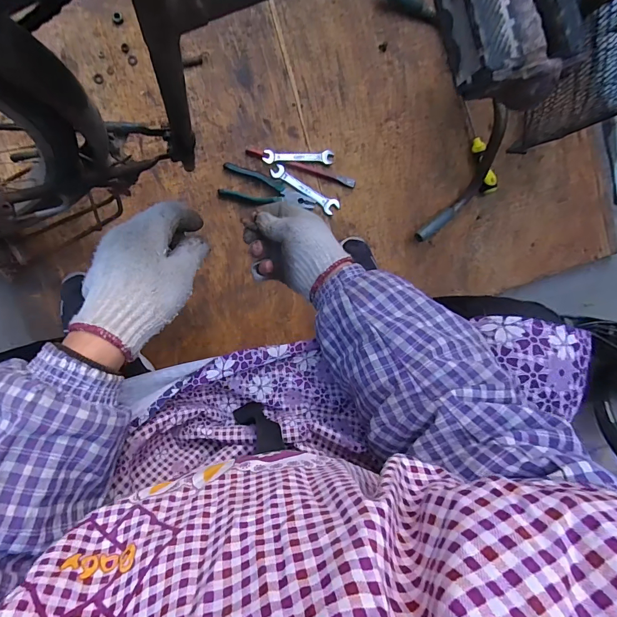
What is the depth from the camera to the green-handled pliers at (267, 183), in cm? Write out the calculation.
Opposite edges: (223, 165), (313, 208)
Physical size parallel to the image plane ≈ 20.6 cm
Apparent size = √((313 - 223)² + (208 - 165)²) = 100 px
Focal length ≈ 380 px
Distance from the camera = focal length · physical size / apparent size = 380 · 20.6 / 100 = 78.3 cm
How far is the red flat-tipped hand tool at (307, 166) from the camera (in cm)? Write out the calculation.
Opposite edges: (246, 149), (355, 184)
Physical size parallel to the image plane ≈ 23.8 cm
Apparent size = √((355 - 246)² + (184 - 149)²) = 114 px
Distance from the camera = focal length · physical size / apparent size = 380 · 23.8 / 114 = 79.3 cm
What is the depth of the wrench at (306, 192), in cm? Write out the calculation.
Opposite edges: (272, 166), (338, 209)
Physical size parallel to the image plane ≈ 16.3 cm
Apparent size = √((338 - 272)² + (209 - 166)²) = 79 px
Distance from the camera = focal length · physical size / apparent size = 380 · 16.3 / 79 = 78.4 cm
